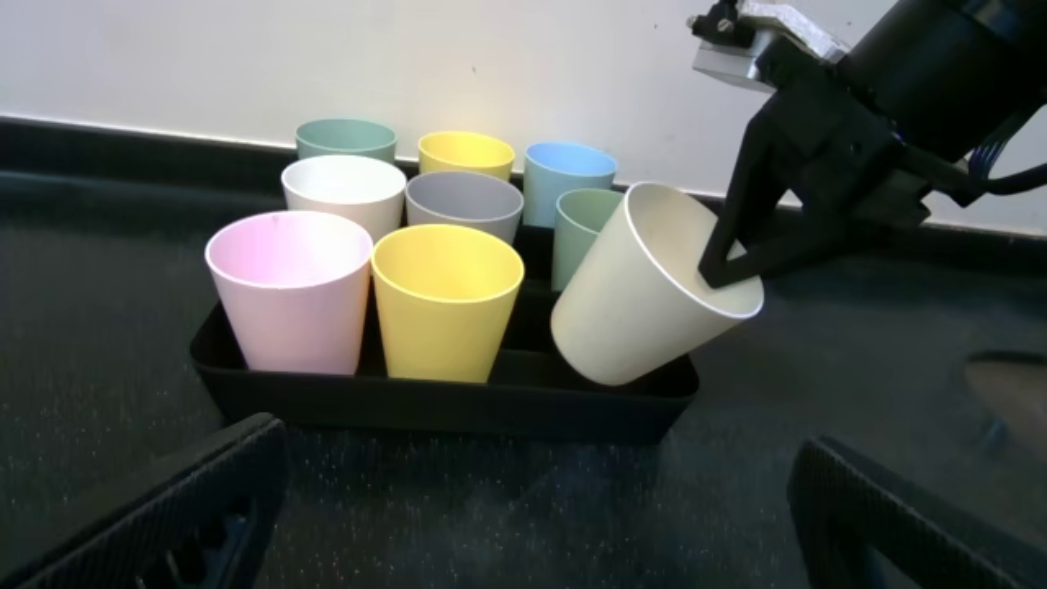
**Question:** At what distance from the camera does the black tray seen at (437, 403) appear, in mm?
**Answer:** The black tray seen at (437, 403) sits about 264mm away.

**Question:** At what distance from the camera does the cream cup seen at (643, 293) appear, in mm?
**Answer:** The cream cup seen at (643, 293) sits about 221mm away.

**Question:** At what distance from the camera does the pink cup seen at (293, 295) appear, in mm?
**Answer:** The pink cup seen at (293, 295) sits about 228mm away.

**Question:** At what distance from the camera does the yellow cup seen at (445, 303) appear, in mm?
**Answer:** The yellow cup seen at (445, 303) sits about 233mm away.

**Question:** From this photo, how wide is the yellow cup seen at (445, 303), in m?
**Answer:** Just about 0.06m.

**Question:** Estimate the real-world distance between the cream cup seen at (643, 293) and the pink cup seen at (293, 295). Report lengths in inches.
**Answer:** Around 6in, point to point.

